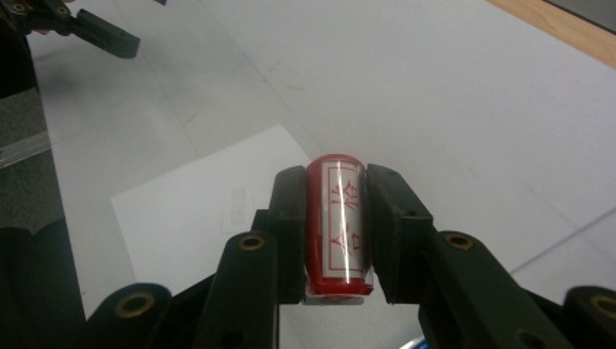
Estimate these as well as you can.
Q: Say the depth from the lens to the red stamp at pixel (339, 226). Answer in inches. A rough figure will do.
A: Depth: 3 inches.
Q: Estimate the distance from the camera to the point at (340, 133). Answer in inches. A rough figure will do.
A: Estimated at 11 inches.
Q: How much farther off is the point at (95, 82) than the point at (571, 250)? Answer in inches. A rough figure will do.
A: About 4 inches further away.
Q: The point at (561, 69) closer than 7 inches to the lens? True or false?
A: false
